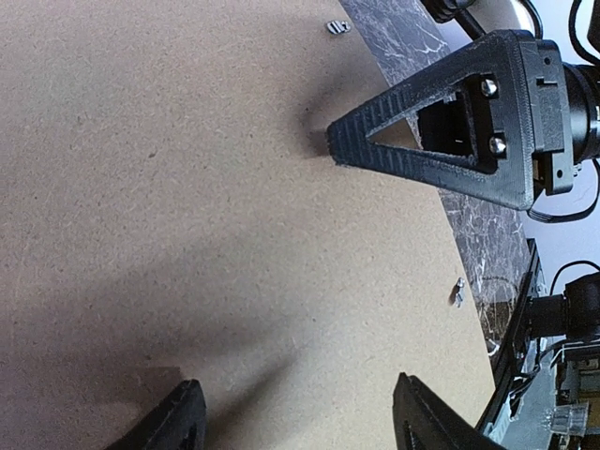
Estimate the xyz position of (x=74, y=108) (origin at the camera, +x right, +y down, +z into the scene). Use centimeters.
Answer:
(-8.0, -4.3, 9.4)

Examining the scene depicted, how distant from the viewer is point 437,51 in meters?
0.402

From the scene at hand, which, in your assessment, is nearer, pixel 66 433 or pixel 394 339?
pixel 66 433

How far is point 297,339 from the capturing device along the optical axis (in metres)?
0.127

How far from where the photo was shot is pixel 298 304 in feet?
0.430

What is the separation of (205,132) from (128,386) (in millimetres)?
99

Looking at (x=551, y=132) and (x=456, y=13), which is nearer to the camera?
(x=551, y=132)

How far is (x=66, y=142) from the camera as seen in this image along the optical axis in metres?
0.092

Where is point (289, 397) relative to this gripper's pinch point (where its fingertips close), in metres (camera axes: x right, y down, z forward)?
(-0.003, 0.016, 0.026)

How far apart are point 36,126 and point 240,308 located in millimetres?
103

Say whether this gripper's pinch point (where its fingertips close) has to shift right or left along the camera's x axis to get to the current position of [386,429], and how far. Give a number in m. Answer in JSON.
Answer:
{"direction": "right", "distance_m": 0.048}

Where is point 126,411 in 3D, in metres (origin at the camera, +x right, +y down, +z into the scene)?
(-0.056, 0.062, 0.086)

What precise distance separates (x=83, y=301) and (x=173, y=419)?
49mm

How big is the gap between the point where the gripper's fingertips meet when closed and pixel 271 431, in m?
0.034

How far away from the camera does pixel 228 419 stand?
0.338 ft

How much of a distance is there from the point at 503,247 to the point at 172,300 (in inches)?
17.18

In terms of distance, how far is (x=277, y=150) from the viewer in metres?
0.138

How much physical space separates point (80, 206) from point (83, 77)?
52 mm

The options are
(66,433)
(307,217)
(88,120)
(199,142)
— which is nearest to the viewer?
(66,433)

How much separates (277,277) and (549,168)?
12.2 centimetres

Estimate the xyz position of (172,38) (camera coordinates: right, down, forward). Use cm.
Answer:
(-5.3, -8.3, 11.9)

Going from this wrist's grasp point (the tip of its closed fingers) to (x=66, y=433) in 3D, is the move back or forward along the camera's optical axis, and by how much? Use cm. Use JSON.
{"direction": "back", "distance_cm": 2.0}

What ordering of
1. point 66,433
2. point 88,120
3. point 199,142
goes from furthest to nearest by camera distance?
point 199,142 > point 88,120 > point 66,433

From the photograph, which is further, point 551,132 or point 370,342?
point 370,342

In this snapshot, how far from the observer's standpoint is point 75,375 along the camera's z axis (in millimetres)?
80

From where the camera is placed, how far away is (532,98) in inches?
3.37

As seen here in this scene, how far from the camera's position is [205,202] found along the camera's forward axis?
11.7cm
